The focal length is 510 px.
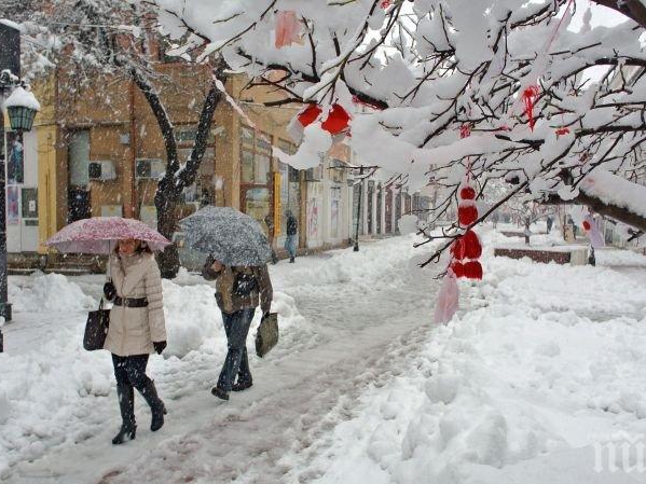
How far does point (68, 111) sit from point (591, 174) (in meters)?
15.2

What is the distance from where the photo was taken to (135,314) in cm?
479

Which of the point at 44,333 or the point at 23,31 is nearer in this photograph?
the point at 44,333

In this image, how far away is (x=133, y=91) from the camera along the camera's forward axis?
58.5 ft

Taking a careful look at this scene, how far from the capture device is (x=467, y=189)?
246cm

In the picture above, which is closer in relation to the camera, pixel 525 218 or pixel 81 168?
pixel 81 168

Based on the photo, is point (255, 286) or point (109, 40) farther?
point (109, 40)

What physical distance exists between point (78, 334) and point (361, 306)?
6306mm

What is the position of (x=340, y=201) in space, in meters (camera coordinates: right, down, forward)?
(1.05, -2.47, 30.69)

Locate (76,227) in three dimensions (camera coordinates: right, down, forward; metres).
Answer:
(-2.39, -0.14, 4.94)

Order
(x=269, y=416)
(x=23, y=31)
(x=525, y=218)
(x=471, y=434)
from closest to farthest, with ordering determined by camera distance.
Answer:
1. (x=471, y=434)
2. (x=269, y=416)
3. (x=23, y=31)
4. (x=525, y=218)

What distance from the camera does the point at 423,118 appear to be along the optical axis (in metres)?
2.24

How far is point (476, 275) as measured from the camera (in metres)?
2.41

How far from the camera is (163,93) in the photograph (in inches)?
647

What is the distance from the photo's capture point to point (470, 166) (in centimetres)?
250

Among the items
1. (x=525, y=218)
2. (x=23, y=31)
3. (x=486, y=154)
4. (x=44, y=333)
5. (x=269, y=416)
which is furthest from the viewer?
(x=525, y=218)

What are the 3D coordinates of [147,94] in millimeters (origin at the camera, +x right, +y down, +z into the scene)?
(-4425, -3721, 12858)

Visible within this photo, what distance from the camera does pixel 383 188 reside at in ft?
11.3

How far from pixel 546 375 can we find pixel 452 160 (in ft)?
16.1

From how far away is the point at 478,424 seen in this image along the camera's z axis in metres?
4.01

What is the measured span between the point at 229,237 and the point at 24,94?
15.4ft

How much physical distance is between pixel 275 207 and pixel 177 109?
529cm

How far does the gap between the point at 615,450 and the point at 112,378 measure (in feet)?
18.1
